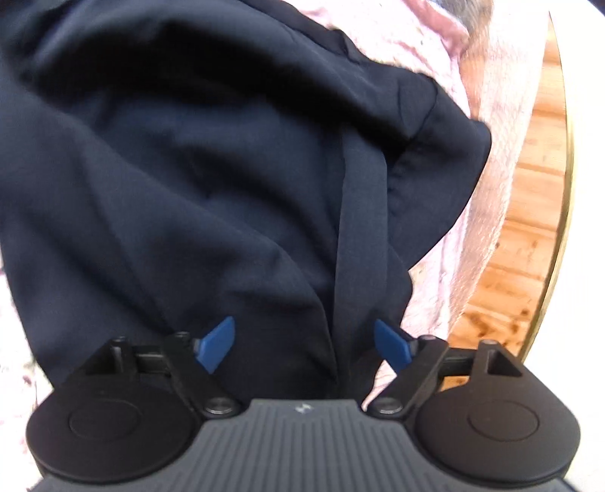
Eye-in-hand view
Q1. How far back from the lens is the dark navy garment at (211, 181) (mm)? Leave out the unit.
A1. 142

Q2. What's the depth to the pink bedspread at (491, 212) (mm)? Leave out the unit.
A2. 353

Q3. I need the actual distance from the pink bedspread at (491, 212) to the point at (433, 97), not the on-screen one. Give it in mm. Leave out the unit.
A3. 263

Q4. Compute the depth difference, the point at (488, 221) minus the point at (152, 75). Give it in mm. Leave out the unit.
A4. 262

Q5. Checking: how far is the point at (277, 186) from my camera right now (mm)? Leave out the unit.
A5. 153

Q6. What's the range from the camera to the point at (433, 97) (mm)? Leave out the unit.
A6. 172

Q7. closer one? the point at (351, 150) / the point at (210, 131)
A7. point at (210, 131)

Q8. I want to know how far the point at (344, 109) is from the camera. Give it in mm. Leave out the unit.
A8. 154

